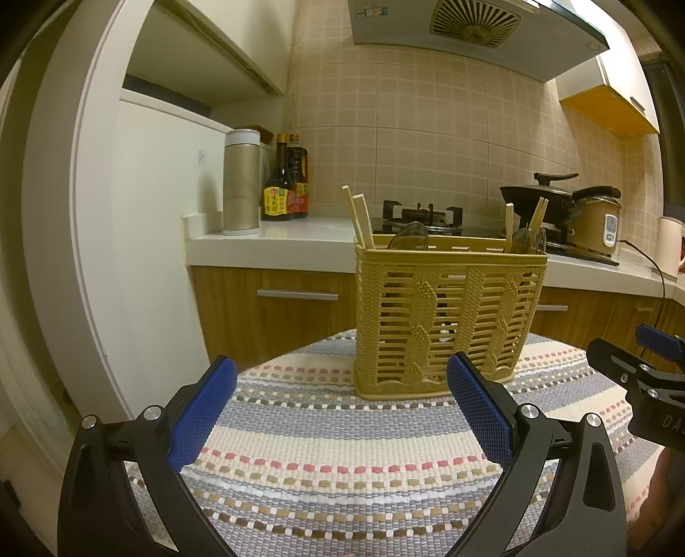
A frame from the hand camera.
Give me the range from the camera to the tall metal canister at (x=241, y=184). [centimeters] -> 43.2 cm
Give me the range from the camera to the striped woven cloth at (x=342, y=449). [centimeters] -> 18.2 cm
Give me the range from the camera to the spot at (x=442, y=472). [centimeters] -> 15.2 cm
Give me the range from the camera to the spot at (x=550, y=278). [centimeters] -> 38.2 cm
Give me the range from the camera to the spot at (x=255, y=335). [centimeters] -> 48.6 cm
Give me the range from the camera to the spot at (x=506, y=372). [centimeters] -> 23.8 cm
